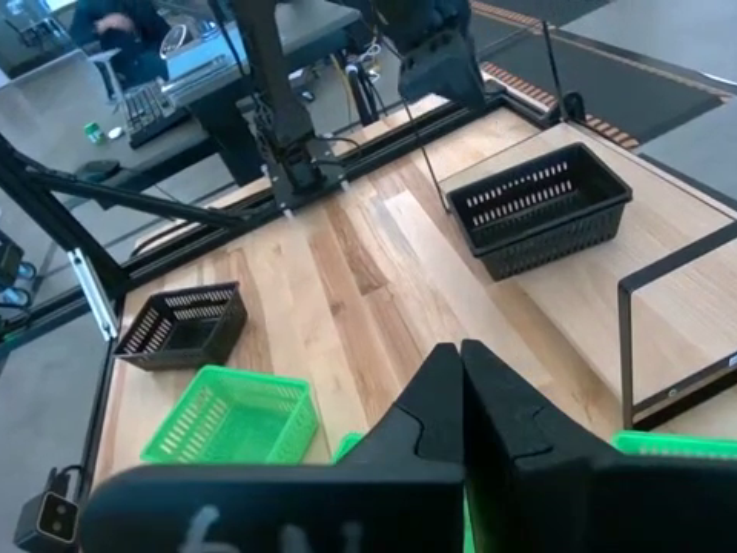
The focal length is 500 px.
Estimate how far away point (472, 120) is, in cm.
87.7
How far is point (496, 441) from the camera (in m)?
0.07
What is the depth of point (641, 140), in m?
2.09
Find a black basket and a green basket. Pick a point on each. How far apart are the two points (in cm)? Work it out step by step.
Black basket: at (185, 332), depth ≈ 70.1 cm
Green basket: at (241, 420), depth ≈ 54.6 cm
Gap across the image ≈ 15.3 cm
Depth gap = 70.1 − 54.6 = 15.5 cm
Straight-line distance = √(gap across the image² + depth gap²) = √(15.3² + 15.5²) = 21.8 cm
